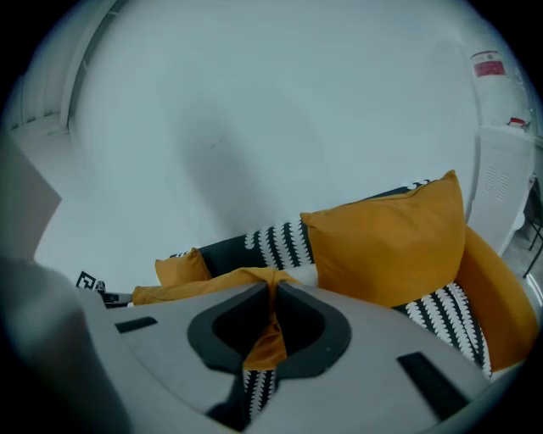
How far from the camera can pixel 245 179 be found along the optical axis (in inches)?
17.35

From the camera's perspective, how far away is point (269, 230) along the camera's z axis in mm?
504

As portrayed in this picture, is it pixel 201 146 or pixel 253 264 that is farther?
pixel 253 264

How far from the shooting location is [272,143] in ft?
1.213

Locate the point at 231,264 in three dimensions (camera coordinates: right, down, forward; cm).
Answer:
(-19.3, 21.6, 55.9)

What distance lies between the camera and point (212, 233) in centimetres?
59.1

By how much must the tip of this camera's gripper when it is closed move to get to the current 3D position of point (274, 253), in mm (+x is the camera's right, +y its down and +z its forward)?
(13, 85, 380)

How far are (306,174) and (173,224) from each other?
2.348 ft

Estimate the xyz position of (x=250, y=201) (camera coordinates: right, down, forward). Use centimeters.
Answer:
(-8.5, -6.2, 48.1)

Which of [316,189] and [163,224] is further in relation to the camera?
[163,224]

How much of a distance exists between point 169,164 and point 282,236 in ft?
1.866

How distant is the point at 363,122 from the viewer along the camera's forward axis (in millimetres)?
289

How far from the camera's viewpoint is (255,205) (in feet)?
1.598

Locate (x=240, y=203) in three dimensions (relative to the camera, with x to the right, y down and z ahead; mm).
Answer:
(-127, -57, 490)

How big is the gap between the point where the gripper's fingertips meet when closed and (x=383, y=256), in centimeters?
28.8

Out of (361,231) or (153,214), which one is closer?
(361,231)

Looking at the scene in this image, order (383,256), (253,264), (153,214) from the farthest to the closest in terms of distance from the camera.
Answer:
(153,214), (253,264), (383,256)

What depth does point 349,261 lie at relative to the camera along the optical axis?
0.874 ft

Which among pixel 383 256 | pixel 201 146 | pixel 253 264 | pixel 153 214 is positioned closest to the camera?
pixel 383 256

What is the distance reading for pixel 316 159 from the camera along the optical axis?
37.5 cm

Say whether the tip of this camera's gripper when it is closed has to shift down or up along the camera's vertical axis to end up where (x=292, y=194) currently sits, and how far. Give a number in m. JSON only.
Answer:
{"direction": "up", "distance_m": 0.135}

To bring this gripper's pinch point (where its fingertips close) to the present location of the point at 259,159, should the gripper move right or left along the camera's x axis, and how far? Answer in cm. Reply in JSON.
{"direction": "left", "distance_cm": 3.8}

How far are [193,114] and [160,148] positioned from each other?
0.739ft

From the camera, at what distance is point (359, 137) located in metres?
0.315

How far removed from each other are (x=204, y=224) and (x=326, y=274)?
21.71 inches

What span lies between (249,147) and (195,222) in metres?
0.437

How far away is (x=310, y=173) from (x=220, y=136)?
329mm
